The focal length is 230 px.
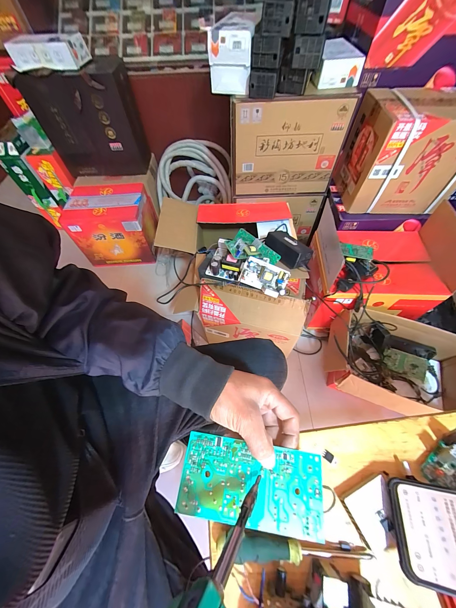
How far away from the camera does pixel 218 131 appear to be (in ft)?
3.509

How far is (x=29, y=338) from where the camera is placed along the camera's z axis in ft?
0.817

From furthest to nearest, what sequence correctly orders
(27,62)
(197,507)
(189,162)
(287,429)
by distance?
(189,162)
(27,62)
(287,429)
(197,507)

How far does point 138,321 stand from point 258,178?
82.0 centimetres

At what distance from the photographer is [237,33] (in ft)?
1.886

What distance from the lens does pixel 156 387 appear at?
0.263 metres

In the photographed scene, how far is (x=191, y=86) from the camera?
35.71 inches

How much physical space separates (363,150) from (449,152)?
0.220 metres

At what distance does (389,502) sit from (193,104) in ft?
4.365

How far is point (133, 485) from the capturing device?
368mm

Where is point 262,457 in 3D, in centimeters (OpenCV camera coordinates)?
(3.5, 15.5, 23.0)

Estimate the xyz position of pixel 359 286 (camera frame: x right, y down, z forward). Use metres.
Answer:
(0.419, -0.055, 0.728)

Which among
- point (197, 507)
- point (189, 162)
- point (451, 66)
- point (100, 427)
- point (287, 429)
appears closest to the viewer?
point (197, 507)

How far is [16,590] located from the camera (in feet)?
0.652

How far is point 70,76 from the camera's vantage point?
0.742m

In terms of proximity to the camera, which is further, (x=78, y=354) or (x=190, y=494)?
(x=78, y=354)

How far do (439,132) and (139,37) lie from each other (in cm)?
105.2

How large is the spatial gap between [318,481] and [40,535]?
27.2 centimetres

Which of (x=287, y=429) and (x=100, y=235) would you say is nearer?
(x=287, y=429)

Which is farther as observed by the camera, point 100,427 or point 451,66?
point 451,66

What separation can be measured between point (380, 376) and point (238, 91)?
1015 millimetres

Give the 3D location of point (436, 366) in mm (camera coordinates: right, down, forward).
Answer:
(746, 224, 815)

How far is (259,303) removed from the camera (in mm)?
633
